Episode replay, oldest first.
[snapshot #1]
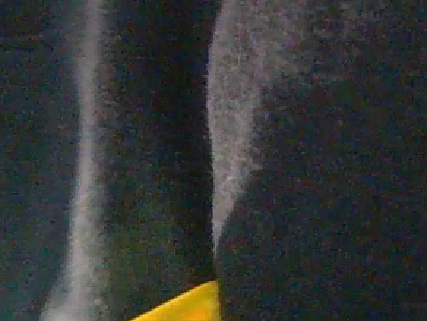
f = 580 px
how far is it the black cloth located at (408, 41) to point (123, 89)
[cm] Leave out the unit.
6.7
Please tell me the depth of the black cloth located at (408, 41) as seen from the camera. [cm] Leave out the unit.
8.9
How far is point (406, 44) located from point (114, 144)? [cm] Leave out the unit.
7.2
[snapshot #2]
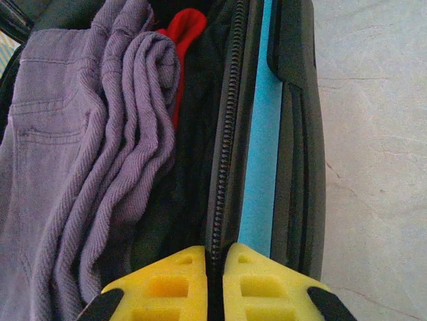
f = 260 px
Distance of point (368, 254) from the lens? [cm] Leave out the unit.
14.3
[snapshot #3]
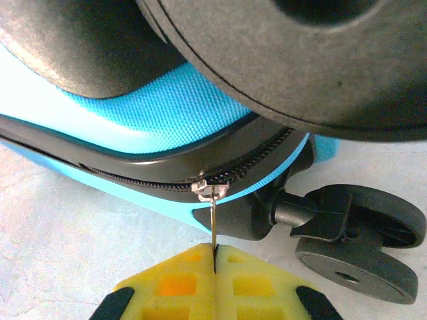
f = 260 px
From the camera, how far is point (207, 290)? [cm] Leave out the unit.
6.3
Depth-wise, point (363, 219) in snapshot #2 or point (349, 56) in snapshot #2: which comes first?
point (363, 219) in snapshot #2
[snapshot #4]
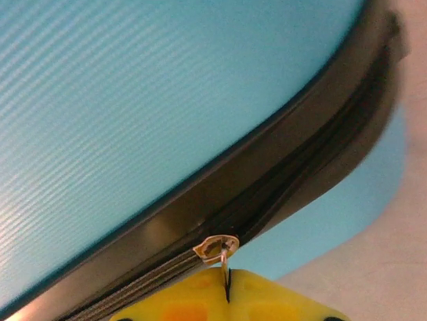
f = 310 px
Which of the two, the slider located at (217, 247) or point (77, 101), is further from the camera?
slider located at (217, 247)
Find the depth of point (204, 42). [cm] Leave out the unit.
6.1
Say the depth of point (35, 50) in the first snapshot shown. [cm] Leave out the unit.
15.1
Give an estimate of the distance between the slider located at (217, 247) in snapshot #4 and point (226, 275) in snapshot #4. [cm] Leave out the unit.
0.9
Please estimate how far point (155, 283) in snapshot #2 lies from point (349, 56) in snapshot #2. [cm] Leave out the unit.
18.2
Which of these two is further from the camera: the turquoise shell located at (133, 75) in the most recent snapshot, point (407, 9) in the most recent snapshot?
point (407, 9) in the most recent snapshot
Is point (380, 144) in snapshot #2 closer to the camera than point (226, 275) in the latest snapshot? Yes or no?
no
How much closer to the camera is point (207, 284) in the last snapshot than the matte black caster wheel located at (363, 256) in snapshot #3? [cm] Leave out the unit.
3.8
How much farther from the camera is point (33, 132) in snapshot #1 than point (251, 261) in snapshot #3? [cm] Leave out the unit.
8.3
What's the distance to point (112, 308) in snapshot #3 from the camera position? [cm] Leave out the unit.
5.6
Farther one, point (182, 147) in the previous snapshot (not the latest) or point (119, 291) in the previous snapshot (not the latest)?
point (182, 147) in the previous snapshot (not the latest)
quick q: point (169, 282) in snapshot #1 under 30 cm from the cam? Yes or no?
yes
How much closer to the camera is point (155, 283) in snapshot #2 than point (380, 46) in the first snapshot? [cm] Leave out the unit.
2.1
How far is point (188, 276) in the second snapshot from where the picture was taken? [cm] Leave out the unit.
6.9
